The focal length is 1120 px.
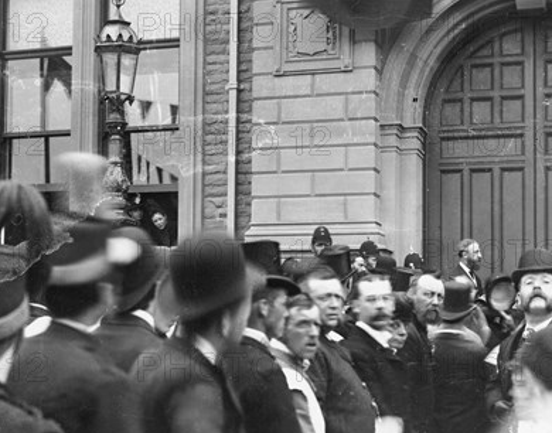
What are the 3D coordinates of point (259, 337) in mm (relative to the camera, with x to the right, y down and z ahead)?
(-66, 493, 4537)

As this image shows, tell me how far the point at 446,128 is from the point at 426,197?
753 millimetres

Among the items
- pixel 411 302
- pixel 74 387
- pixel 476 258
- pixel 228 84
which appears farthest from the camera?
pixel 228 84

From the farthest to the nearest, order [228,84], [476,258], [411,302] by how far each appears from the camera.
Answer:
[228,84]
[476,258]
[411,302]

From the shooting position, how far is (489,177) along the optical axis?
1087 cm

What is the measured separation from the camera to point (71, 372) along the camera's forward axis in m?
4.22

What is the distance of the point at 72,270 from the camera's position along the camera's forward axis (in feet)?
15.1

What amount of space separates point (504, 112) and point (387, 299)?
601 cm

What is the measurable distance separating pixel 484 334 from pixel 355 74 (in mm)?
4501

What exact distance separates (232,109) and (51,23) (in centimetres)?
224

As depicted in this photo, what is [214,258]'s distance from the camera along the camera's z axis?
4514 millimetres

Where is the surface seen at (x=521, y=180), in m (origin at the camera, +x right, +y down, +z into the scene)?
(2.34, -0.34, 10.65)

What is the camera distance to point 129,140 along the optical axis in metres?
9.05

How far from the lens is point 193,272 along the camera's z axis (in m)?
4.50

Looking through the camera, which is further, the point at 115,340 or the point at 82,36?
the point at 82,36

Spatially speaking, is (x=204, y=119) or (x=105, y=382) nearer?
(x=105, y=382)

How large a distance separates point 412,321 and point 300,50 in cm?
451

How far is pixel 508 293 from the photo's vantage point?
6565mm

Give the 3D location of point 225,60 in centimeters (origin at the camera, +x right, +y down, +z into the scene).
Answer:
(-48, -148, 1058)

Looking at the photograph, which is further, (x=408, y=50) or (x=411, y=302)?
(x=408, y=50)

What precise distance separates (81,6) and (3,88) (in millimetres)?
1300

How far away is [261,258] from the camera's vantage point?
515 cm

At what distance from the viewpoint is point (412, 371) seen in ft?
17.4
